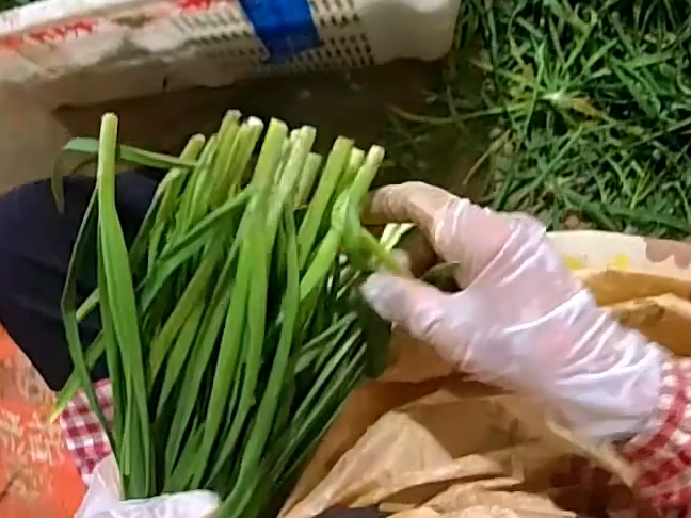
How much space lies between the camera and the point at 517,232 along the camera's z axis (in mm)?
266

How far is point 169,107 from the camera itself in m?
0.99

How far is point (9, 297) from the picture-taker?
40.5cm

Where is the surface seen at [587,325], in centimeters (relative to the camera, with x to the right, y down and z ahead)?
(9.9, 2.6, 25.4)

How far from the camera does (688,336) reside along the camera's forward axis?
348 mm

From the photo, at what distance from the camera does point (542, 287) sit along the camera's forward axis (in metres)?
0.26

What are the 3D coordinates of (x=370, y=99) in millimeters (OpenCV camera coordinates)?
(32, -204, 820)

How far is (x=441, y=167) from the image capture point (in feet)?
2.60

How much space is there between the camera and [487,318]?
0.859 ft

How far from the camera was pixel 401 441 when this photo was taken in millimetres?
317

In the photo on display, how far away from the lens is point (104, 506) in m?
0.29

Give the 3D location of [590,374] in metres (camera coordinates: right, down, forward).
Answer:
(0.098, 0.045, 0.247)
